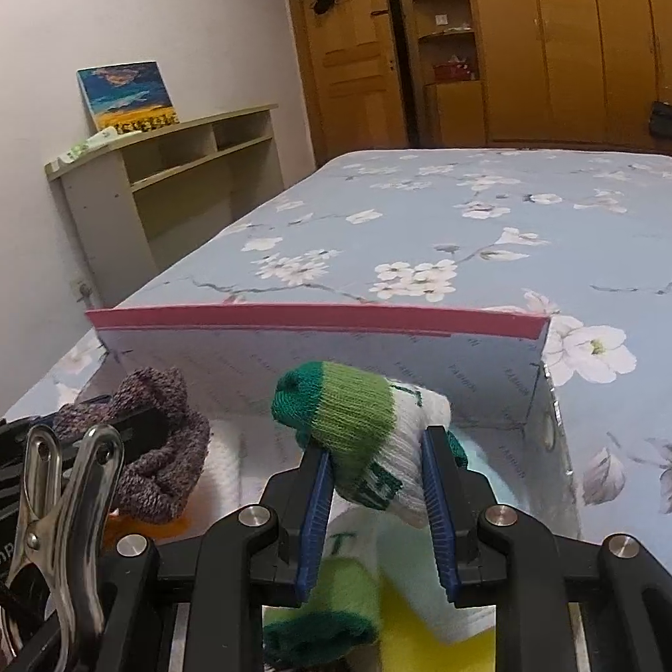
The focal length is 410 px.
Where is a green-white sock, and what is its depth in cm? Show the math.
Position in the image: (371, 420)
Edge pixels: (340, 494), (376, 374)
Size in the image = √((376 − 340)² + (494 − 374)²) = 125 px
True size ≈ 3.7 cm
Depth = focal length × true size ÷ size in the image = 410 × 3.7 ÷ 125 = 12.1 cm
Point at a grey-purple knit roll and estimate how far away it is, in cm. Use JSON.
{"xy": [157, 483], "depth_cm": 14.0}
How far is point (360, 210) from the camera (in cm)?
65.2
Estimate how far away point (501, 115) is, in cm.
232.3
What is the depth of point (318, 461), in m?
0.100
